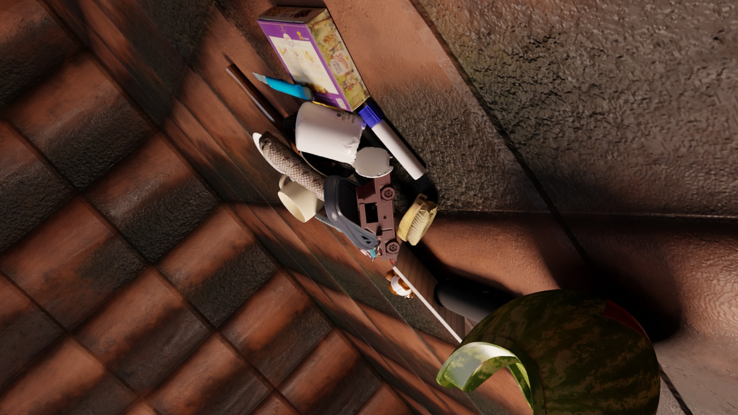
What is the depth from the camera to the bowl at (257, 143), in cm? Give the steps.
Edges: (256, 132), (279, 172)
Real size parallel to the image plane ≈ 10.0 cm
Size in the image = √((279 − 256)² + (172 − 132)²) = 46 px
Focal length ≈ 530 px
Depth = focal length × real size / size in the image = 530 × 10.0 / 46 = 115.2 cm
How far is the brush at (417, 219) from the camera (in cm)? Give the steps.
Edges: (430, 200), (403, 241)
Real size parallel to the image plane ≈ 8.4 cm
Size in the image = √((430 − 403)² + (241 − 200)²) = 49 px
Depth = focal length × real size / size in the image = 530 × 8.4 / 49 = 90.9 cm
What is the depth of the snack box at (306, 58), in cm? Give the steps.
Edges: (286, 6), (350, 111)
Real size parallel to the image plane ≈ 18.0 cm
Size in the image = √((350 − 286)² + (111 − 6)²) = 123 px
Depth = focal length × real size / size in the image = 530 × 18.0 / 123 = 77.6 cm
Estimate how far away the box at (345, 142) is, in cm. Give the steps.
Edges: (295, 128), (393, 167)
Real size parallel to the image plane ≈ 16.5 cm
Size in the image = √((393 − 295)² + (167 − 128)²) = 105 px
Depth = focal length × real size / size in the image = 530 × 16.5 / 105 = 83.3 cm
